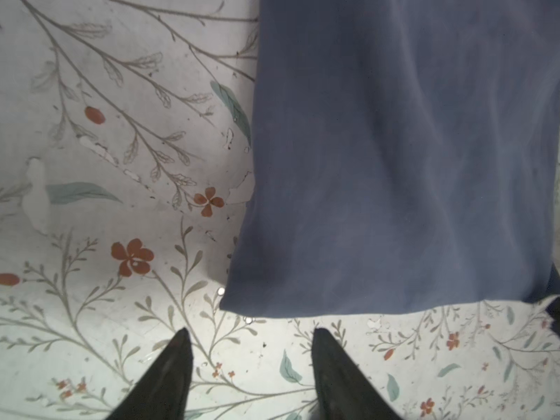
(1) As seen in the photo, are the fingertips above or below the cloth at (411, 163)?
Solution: Below.
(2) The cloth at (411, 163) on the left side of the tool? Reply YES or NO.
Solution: NO.
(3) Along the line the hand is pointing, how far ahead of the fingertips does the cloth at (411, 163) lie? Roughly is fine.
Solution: Around 6 centimetres.
